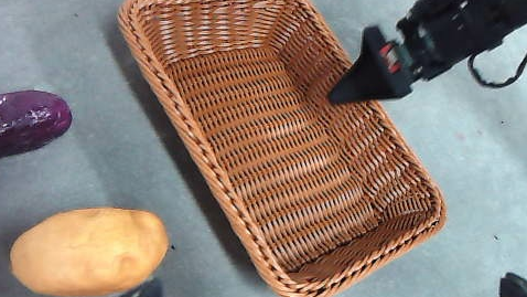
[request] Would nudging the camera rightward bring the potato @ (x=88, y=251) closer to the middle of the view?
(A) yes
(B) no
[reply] B
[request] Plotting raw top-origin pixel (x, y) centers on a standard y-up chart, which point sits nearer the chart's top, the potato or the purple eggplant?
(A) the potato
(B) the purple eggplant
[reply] A
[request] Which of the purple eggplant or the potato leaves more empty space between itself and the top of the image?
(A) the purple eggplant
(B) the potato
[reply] B
